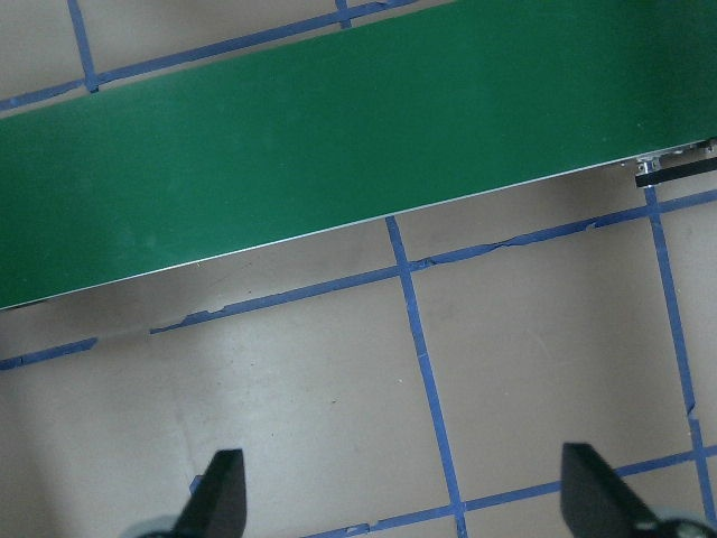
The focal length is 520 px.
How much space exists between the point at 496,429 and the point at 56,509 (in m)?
0.44

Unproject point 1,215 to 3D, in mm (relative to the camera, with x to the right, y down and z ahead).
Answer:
(-295, -43, 422)

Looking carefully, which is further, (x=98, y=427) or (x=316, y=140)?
(x=98, y=427)

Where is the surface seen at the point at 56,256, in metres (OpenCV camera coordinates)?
(-0.250, -0.010, 0.422)

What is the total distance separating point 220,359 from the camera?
0.50 meters

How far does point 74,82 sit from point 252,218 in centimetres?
23.4

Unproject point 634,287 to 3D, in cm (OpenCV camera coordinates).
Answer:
(25.7, 1.8, 49.0)

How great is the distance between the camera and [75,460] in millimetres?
509

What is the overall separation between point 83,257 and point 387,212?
0.25 meters

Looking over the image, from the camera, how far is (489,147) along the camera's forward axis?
412 mm

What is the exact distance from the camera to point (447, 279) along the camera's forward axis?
0.49 m

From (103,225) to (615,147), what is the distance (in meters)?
0.42

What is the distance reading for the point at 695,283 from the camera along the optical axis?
19.25 inches

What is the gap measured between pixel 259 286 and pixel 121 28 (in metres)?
0.27

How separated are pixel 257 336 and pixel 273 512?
177mm

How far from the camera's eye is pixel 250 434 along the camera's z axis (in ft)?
1.66

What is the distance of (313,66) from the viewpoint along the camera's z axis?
0.41m

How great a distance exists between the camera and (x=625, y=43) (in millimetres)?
408

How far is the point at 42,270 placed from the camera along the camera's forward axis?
0.42 m

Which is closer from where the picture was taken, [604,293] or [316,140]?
[316,140]

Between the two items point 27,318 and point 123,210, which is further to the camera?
point 27,318
